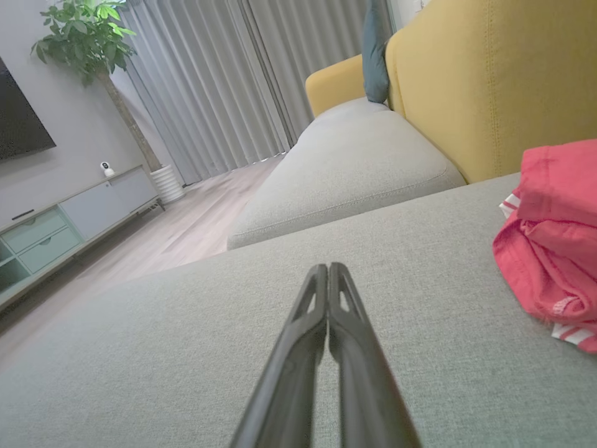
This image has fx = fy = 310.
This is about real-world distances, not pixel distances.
1. how far pixel 538,188 from pixel 440,38
Use a full sentence.
Between pixel 538,188 and pixel 440,38, the distance is 59.2 centimeters.
2. Need to know if pixel 364,168 is further from the camera than pixel 240,318.
yep
3. Which one is deeper in the image, pixel 440,38 or pixel 14,165? Use a full sentence.
Between pixel 14,165 and pixel 440,38, the greater distance from the camera belongs to pixel 14,165.
